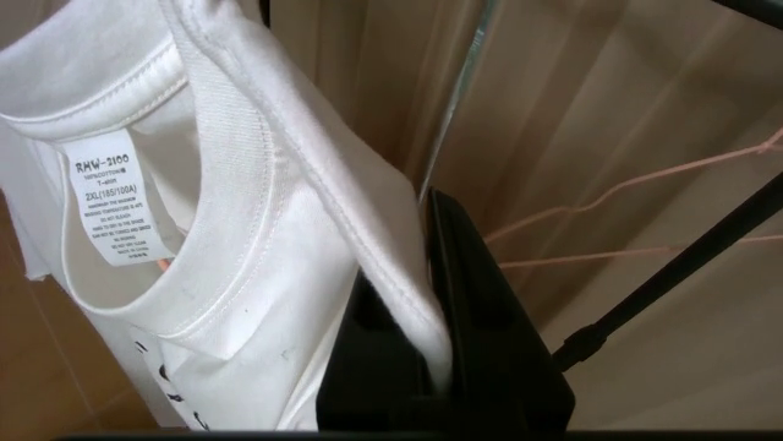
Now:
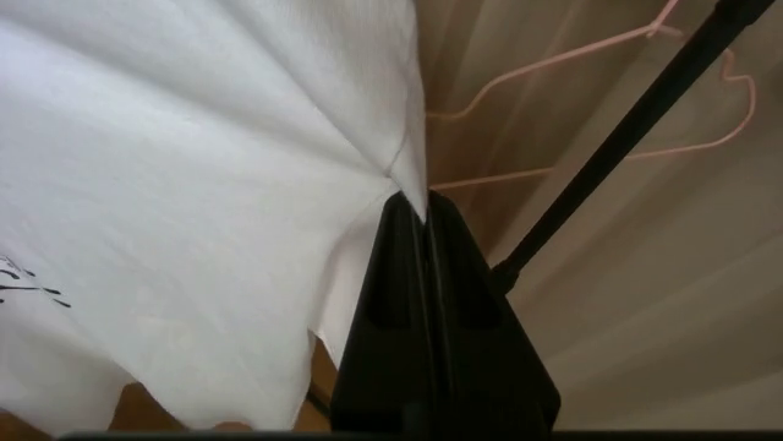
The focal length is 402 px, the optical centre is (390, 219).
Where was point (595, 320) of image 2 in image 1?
[675, 398]
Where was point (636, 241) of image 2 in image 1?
[727, 324]
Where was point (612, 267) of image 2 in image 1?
[698, 346]
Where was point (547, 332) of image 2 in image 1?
[619, 403]
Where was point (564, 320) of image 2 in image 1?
[640, 393]
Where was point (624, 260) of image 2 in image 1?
[712, 341]
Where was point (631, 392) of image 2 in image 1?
out of view
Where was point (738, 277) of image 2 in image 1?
out of view
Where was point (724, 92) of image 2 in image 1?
out of view
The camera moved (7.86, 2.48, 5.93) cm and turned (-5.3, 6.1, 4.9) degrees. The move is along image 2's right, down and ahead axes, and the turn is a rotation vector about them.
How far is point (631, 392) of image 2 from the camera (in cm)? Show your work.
Same point in image 1: out of view, so can't triangulate
Estimated depth ≈ 75.0 cm
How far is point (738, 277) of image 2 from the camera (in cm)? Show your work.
Same point in image 1: out of view, so can't triangulate
Estimated depth ≈ 51.7 cm
